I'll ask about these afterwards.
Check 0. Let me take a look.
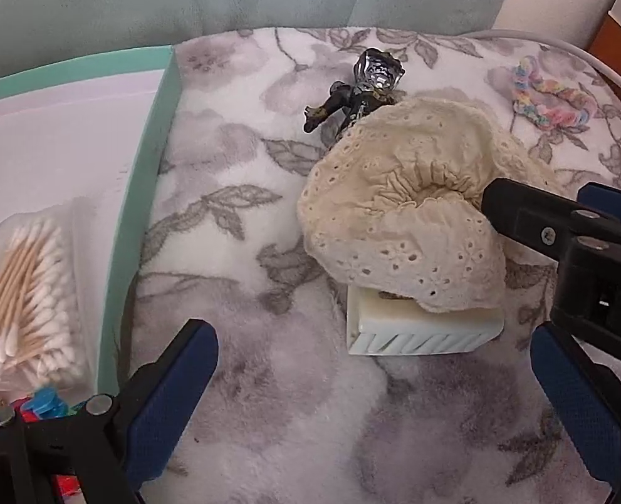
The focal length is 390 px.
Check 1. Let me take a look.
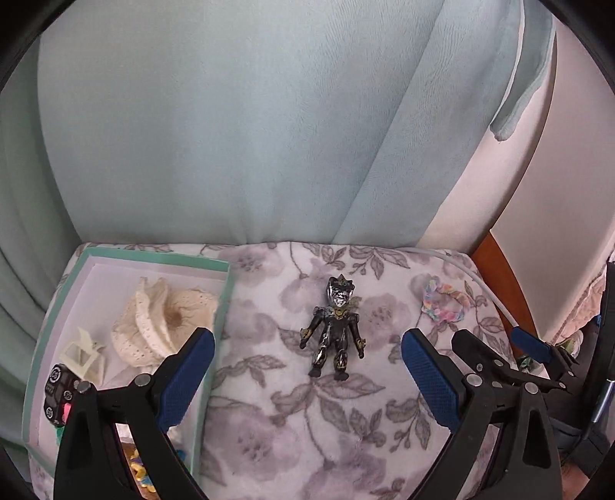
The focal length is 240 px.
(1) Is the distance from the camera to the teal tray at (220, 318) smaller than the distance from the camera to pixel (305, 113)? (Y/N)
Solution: N.
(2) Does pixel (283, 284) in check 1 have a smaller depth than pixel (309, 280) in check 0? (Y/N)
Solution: N.
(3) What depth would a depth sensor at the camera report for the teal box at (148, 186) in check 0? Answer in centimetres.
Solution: 16 cm.
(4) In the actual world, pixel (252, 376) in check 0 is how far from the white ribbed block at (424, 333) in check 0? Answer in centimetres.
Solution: 6 cm.
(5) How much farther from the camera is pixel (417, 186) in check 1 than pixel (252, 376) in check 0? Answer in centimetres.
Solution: 8 cm.
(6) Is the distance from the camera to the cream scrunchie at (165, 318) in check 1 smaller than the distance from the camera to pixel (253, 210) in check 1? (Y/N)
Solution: Y.
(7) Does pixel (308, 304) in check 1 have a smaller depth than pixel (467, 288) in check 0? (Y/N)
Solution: N.
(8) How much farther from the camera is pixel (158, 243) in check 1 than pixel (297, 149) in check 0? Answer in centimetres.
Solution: 7 cm.
